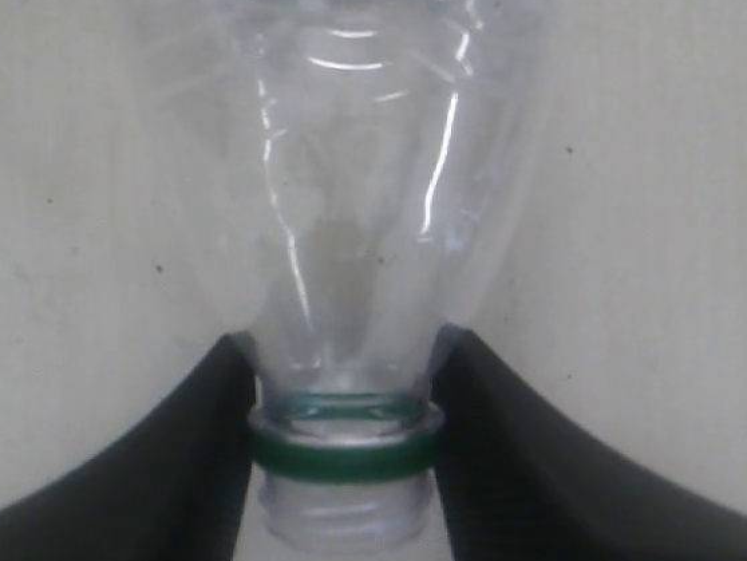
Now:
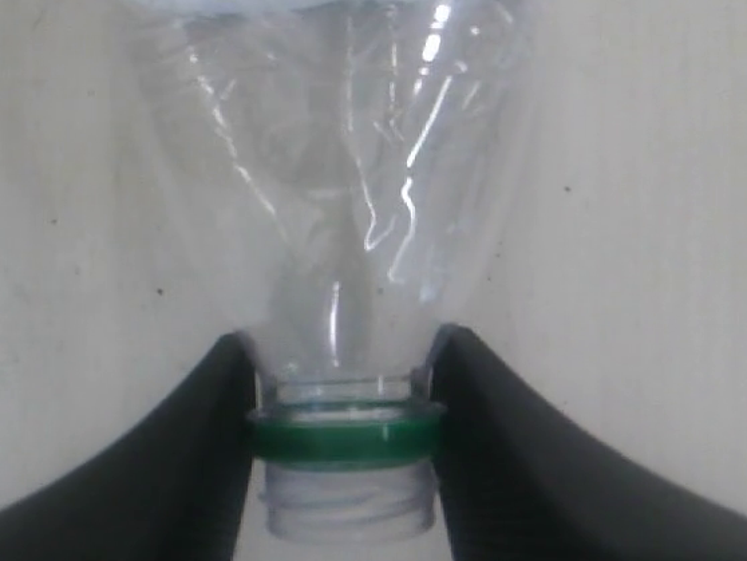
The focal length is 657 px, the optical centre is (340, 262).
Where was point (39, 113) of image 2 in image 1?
[33, 93]
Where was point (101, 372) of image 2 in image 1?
[102, 352]
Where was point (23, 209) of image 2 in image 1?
[20, 191]
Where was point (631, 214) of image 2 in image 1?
[633, 180]
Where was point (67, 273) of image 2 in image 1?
[66, 254]
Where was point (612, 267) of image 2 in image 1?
[615, 234]
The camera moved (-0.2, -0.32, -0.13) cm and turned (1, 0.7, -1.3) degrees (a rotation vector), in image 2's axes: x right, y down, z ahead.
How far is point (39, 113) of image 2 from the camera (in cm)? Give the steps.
Same point in image 1: (33, 93)
Lens distortion: small
Corrected for the turn = (33, 93) rotated by (-1, -0.7, 1.3) degrees = (28, 97)
Parallax in y = 97 − 113 = -16 px
Pixels from centre = 97 − 262 = -165 px
Depth = (focal length × move down − pixels from centre × move ahead) ÷ parallax = (657 × (-0.32) − (-165) × (-0.13)) ÷ (-16) = (-210.24 − 21.45) ÷ (-16) = -231.69 ÷ (-16) = 14.5 cm
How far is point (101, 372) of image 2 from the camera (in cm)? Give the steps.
Same point in image 1: (102, 352)
Lens distortion: small
Corrected for the turn = (102, 352) rotated by (-1, -0.7, 1.3) degrees = (90, 359)
Parallax in y = 359 − 372 = -13 px
Pixels from centre = 359 − 262 = 97 px
Depth = (focal length × move down − pixels from centre × move ahead) ÷ parallax = (657 × (-0.32) − 97 × (-0.13)) ÷ (-13) = (-210.24 − (-12.61)) ÷ (-13) = -197.63 ÷ (-13) = 15.2 cm
